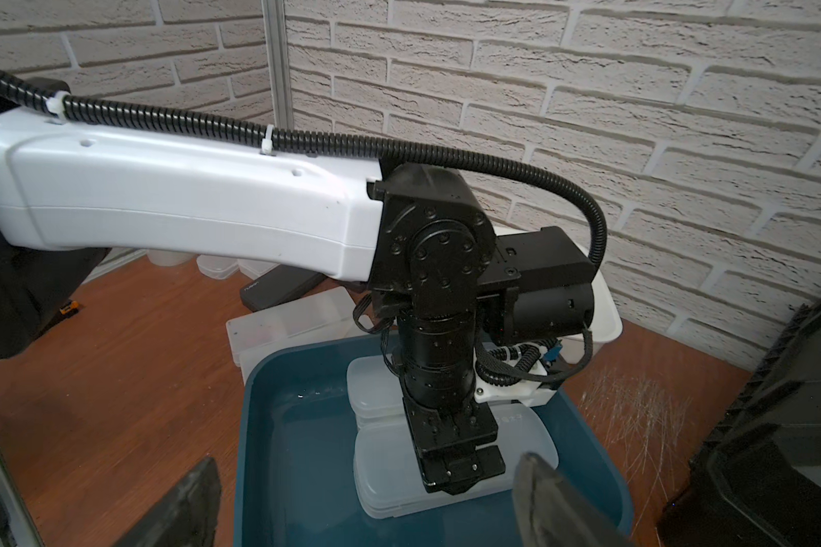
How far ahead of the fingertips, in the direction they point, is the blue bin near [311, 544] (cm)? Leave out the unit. 12.8
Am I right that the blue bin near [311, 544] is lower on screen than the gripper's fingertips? yes
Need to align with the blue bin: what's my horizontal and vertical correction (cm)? left 5.9, then down 27.3
